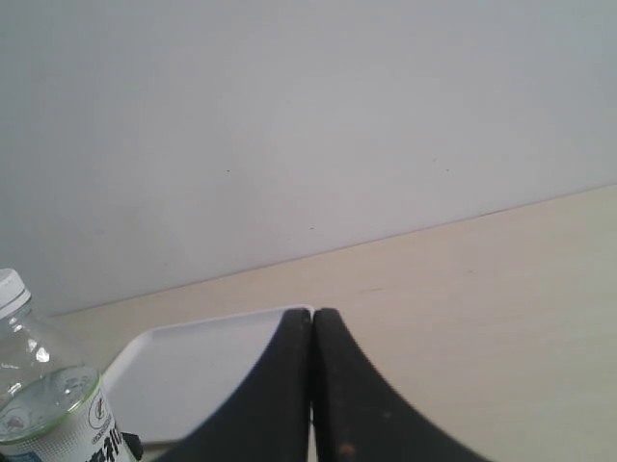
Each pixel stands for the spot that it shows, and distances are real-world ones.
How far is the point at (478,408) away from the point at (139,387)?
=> 0.364 m
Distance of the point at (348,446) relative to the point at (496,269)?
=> 0.516 m
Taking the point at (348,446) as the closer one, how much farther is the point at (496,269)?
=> 0.472 m
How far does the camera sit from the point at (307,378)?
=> 0.090 m
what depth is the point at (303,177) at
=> 0.657 m
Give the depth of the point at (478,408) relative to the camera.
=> 0.375 m
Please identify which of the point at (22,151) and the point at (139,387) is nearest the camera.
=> the point at (139,387)
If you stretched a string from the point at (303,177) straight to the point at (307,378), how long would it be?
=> 0.573 m
